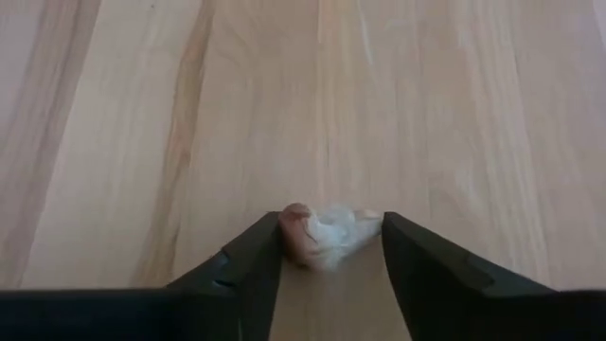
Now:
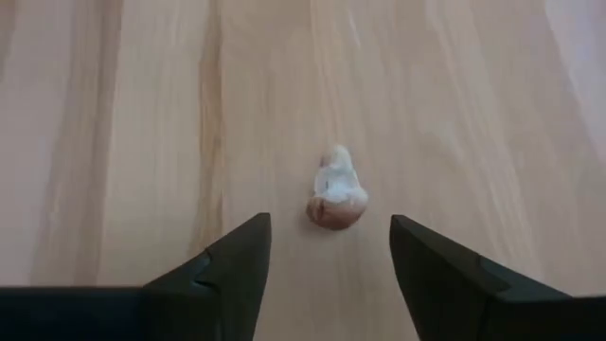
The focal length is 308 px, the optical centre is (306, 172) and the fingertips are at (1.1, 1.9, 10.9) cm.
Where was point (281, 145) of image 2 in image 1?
[259, 161]
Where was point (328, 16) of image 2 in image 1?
[338, 25]
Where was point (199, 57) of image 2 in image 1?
[181, 54]
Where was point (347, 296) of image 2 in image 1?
out of view
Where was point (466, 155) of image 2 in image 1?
[482, 204]
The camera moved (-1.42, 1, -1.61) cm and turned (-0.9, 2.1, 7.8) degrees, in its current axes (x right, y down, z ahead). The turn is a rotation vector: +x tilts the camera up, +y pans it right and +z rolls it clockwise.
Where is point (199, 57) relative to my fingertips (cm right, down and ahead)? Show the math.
In image 1: (181, 54)
Lens distortion: small
Without the rotation = (181, 54) rotated by (0.9, -2.1, -7.8) degrees = (151, 66)
Parallax in x = 151 - 199 = -48 px
Pixels from centre = 151 - 306 = -155 px
Depth = (focal length · move right - pixels from centre · move ahead) / parallax = (308 · (-1.42) - (-155) · (-1.61)) / (-48) = (-437.36 - 249.55) / (-48) = -686.91 / (-48) = 14.3 cm
Right of the camera = (x - centre x) · depth / focal length = (199 - 306) · 14.3 / 308 = -5.0 cm
Down from the camera = (y - centre y) · depth / focal length = (57 - 172) · 14.3 / 308 = -5.3 cm
Offset = (right, down, depth) - fingertips = (-5.0, -5.3, 14.3) - (1.1, 1.9, 10.9) = (-6.1, -7.2, 3.4) cm
Between the fingers? no
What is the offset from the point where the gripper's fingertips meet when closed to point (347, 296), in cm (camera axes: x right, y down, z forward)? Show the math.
In image 1: out of view, so can't triangulate
Depth by eye ≈ 12.5 cm
Right of the camera = (x - centre x) · depth / focal length = (347 - 306) · 12.5 / 308 = 1.7 cm
Down from the camera = (y - centre y) · depth / focal length = (296 - 172) · 12.5 / 308 = 5.0 cm
Offset = (right, down, depth) - fingertips = (1.7, 5.0, 12.5) - (1.1, 1.9, 10.9) = (0.6, 3.1, 1.6) cm
Between the fingers? no
